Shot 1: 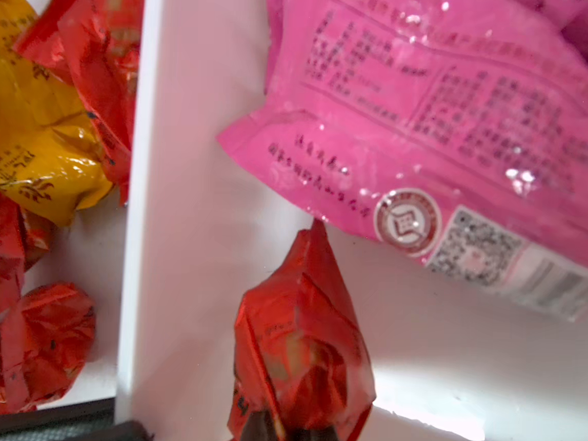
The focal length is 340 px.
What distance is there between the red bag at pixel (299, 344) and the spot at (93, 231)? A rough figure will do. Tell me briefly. About 16 cm.
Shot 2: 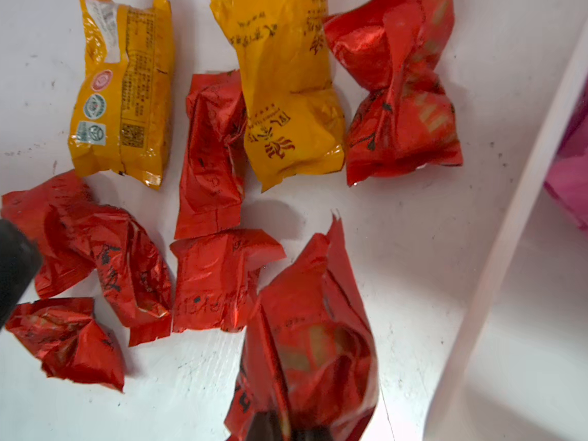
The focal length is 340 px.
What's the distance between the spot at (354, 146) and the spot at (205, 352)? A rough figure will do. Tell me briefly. Straight line: 15 cm.
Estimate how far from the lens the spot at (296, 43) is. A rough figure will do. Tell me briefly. I'd say 16 cm.
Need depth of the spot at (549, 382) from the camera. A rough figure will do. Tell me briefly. Its depth is about 16 cm.
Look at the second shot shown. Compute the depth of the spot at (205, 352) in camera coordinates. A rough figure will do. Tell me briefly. Approximately 22 cm.
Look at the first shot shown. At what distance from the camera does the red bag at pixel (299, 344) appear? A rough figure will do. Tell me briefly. Its depth is about 8 cm.
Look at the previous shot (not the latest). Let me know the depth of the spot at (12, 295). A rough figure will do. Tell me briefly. 18 cm, roughly.
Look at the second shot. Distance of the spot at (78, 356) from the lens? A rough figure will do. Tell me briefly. Approximately 22 cm.
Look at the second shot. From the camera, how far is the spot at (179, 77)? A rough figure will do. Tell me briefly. The camera is 24 cm from the spot at (179, 77).
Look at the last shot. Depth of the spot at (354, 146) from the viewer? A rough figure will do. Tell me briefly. It's roughly 17 cm from the lens.
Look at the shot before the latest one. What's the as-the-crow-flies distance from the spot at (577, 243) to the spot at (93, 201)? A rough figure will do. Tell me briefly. Roughly 19 cm.
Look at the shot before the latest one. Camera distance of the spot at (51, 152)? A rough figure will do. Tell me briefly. Approximately 16 cm.
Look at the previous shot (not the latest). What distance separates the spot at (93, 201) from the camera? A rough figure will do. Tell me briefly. Roughly 17 cm.
